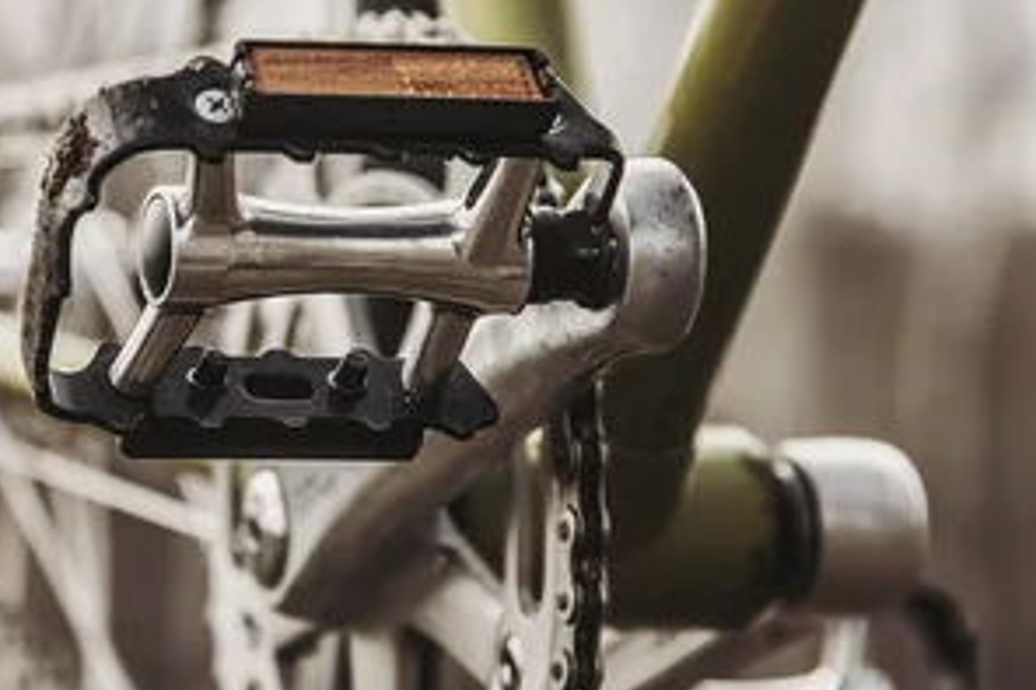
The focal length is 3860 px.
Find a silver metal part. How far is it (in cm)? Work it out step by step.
Pixel: (523, 394)
Opposite edges: (281, 607), (701, 215)
Span in pixels = √((701 − 281)² + (607 − 215)²) = 575 px
True span ≈ 14.4 cm
Distance from the camera = focal length × true span / span in pixels = 3860 × 14.4 / 575 = 96.7 cm
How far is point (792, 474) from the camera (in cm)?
108.6
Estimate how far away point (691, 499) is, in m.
1.066
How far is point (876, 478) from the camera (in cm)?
108.4
